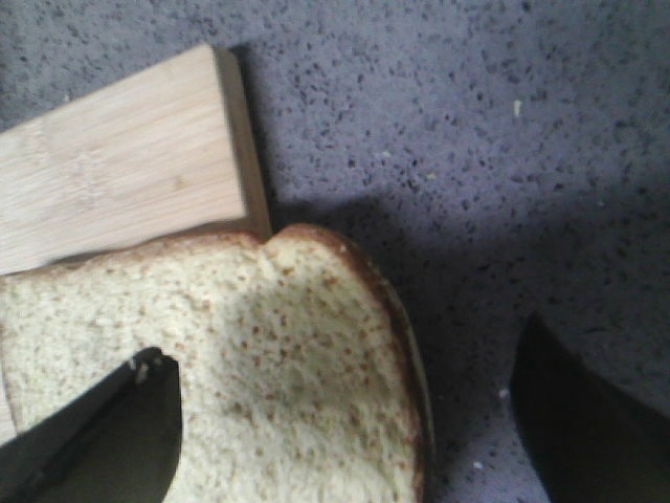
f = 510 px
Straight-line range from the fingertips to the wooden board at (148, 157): 10.8 centimetres.
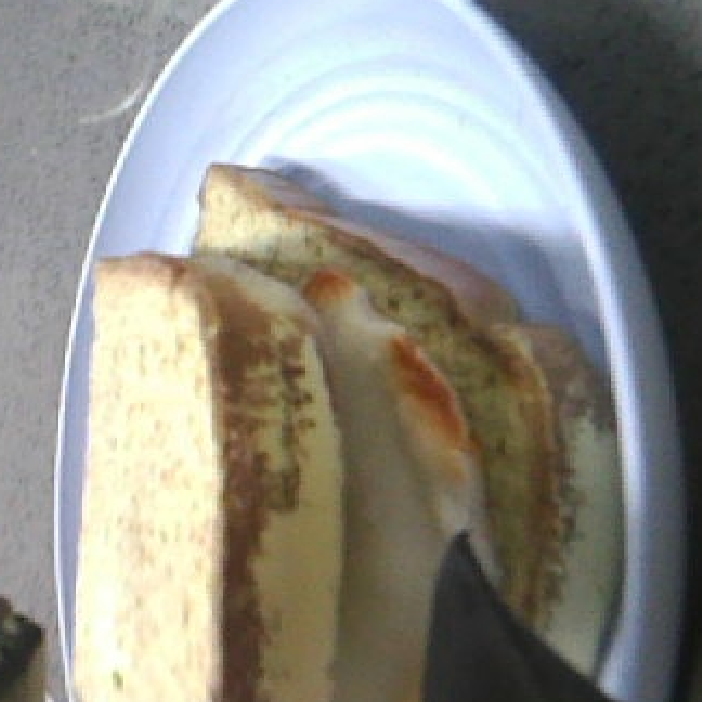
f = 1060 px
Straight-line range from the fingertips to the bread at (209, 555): 3.0 centimetres.
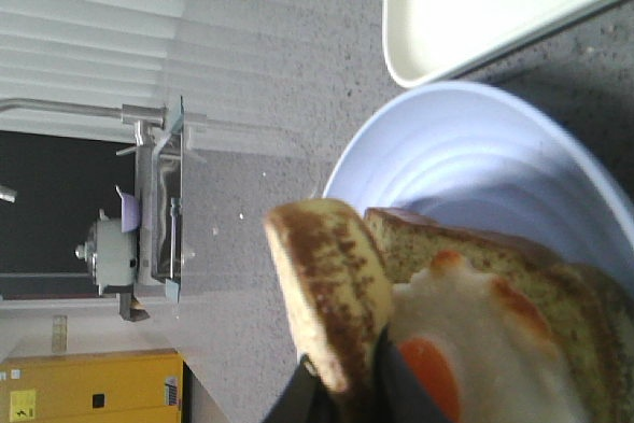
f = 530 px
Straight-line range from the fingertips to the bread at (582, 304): 6.1 centimetres.
